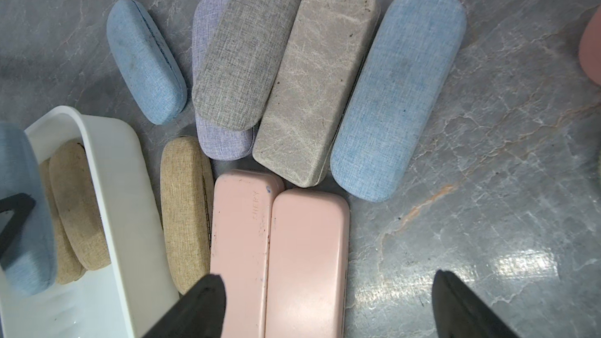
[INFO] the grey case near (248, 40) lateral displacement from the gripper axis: left: 7.0 cm
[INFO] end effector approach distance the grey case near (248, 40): 17.7 cm
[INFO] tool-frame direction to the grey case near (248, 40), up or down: up
